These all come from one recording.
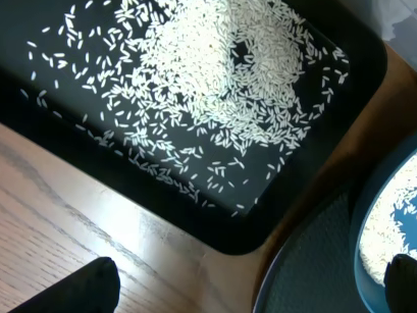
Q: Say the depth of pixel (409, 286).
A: Around 7.7 cm
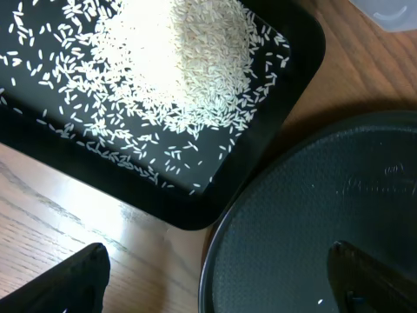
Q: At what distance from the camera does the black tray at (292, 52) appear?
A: Around 23.8 cm
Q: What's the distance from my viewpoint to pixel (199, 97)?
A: Around 23.8 cm
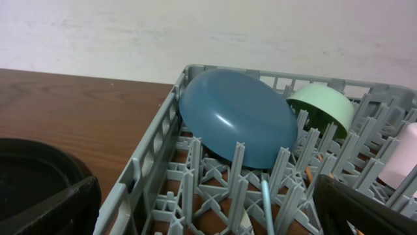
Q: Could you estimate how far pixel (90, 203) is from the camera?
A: Around 7.7 cm
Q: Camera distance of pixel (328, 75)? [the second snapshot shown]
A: Around 25.1 cm
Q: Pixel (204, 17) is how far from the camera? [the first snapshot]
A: Around 25.1 cm
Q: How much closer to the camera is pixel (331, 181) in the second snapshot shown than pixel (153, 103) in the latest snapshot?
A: 23.8 cm
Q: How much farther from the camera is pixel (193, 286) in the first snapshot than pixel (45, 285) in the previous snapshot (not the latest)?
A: 22.7 cm
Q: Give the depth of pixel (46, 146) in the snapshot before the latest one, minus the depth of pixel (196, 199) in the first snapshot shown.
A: -5.7 cm
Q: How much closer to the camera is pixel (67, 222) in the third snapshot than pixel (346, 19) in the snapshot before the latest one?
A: 17.5 cm
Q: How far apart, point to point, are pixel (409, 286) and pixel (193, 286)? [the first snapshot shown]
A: Around 23.8 cm
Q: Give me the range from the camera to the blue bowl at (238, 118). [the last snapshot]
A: Around 27.8 cm
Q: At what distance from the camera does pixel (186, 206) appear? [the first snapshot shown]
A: Around 27.3 cm
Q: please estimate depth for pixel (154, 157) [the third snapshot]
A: Around 25.5 cm
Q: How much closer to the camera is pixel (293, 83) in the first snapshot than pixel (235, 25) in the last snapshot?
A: 27.4 cm
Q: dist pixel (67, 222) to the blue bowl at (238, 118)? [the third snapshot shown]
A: Around 23.1 cm
